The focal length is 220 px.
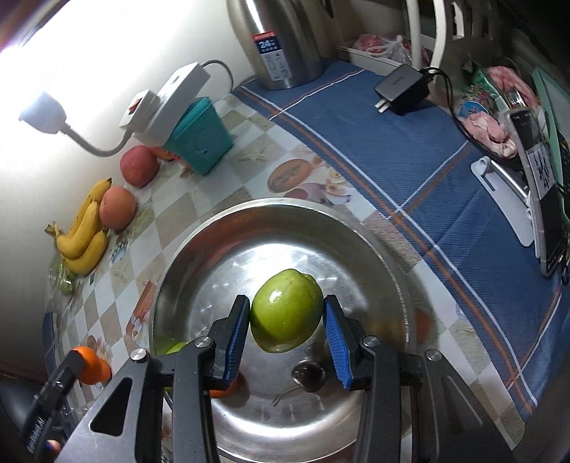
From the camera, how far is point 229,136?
0.273 metres

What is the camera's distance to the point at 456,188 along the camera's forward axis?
0.167 meters

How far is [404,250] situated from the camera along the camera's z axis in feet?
0.544

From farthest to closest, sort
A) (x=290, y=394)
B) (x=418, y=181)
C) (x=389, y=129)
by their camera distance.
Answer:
(x=389, y=129), (x=418, y=181), (x=290, y=394)

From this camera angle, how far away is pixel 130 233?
0.292 metres

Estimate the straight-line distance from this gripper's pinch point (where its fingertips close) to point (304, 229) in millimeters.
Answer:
77

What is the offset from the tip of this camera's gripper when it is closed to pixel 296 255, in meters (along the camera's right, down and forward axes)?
(0.011, -0.027, 0.066)

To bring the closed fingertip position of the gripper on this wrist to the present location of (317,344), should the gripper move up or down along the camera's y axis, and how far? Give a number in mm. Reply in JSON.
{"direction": "down", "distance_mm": 45}

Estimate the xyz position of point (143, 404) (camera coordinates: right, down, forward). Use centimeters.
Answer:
(-4.2, 4.8, 4.2)

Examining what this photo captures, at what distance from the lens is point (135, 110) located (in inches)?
6.03

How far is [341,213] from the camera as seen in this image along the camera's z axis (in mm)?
162

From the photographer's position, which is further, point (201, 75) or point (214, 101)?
point (214, 101)

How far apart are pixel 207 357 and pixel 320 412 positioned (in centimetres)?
13.3

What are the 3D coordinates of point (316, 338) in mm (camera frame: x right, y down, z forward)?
(27, 76, 166)

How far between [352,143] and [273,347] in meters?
0.222

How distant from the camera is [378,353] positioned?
68 millimetres

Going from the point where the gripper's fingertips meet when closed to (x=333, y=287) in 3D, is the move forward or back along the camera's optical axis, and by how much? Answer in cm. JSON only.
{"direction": "forward", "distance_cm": 4.6}

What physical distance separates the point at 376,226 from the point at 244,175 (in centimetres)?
16.2

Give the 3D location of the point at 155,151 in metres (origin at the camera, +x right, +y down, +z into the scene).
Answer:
(-0.216, -0.158, 0.298)

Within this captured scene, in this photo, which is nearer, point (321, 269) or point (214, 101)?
point (321, 269)

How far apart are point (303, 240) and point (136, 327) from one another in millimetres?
242

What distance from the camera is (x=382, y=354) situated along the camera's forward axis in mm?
67

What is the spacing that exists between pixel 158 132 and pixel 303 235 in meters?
0.190

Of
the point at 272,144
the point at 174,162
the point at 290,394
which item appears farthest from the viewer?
the point at 174,162

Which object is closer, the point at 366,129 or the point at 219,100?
the point at 366,129

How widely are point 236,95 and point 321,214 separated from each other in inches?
13.68

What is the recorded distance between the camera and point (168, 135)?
7.77 inches
